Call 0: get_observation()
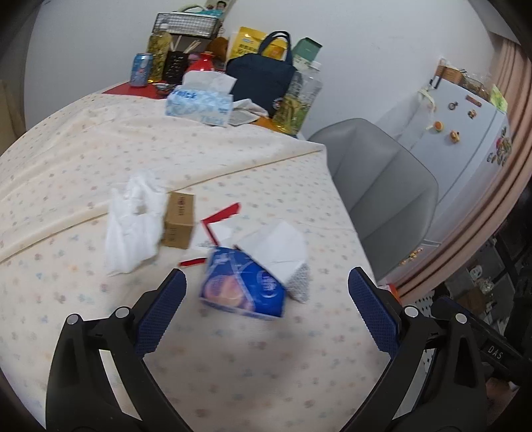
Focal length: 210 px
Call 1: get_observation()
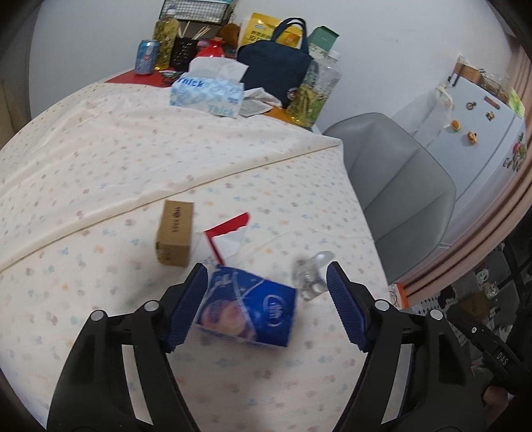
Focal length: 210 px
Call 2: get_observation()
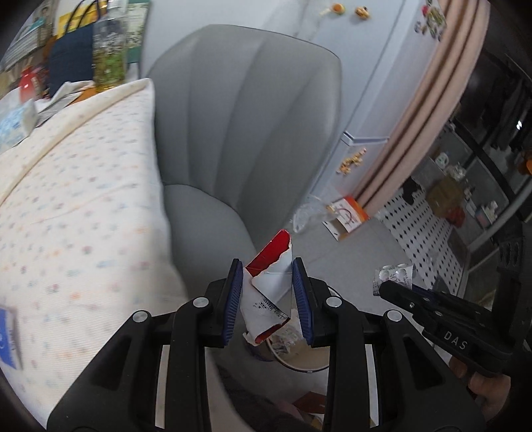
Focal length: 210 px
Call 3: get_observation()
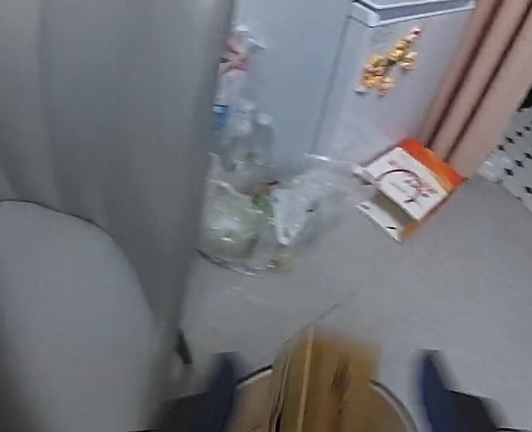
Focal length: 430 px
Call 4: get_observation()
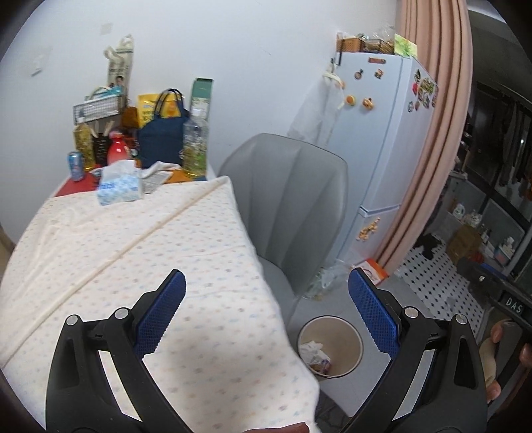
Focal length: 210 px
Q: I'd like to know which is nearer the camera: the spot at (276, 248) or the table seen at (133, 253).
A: the table seen at (133, 253)
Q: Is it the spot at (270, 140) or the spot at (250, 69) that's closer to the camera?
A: the spot at (270, 140)
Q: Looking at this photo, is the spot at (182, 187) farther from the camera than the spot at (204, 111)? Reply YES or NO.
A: NO
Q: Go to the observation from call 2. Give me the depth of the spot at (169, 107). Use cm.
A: 41.6 cm
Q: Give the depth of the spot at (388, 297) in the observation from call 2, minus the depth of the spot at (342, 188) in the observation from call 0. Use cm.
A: -49.1 cm
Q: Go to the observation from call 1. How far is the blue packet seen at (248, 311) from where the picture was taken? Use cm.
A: 13.6 cm
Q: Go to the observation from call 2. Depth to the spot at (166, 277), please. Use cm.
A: 13.7 cm
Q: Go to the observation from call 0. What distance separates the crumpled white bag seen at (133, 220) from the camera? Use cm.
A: 15.3 cm
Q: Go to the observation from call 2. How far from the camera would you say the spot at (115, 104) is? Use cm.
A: 25.9 cm
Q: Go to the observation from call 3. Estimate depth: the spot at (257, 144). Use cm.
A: 104.3 cm
